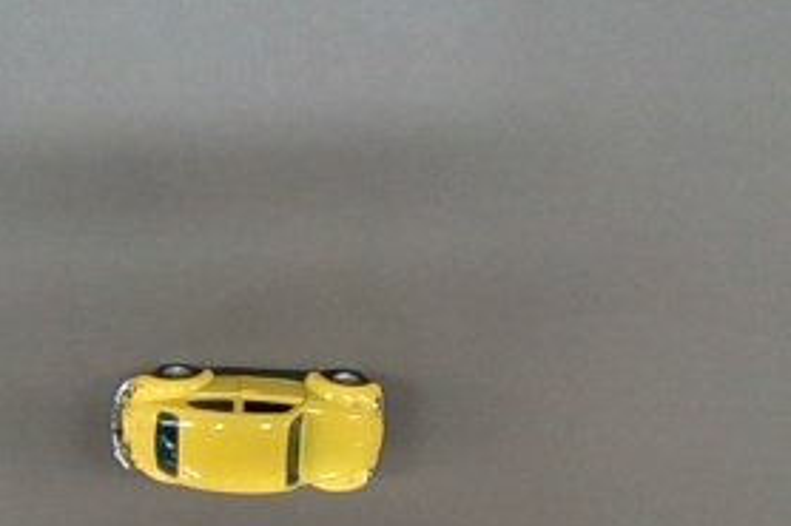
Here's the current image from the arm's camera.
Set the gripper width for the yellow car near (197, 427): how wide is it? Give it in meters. 0.048 m.
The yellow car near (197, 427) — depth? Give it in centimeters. 42.1 cm.
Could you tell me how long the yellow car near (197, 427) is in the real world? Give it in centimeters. 10.8 cm.
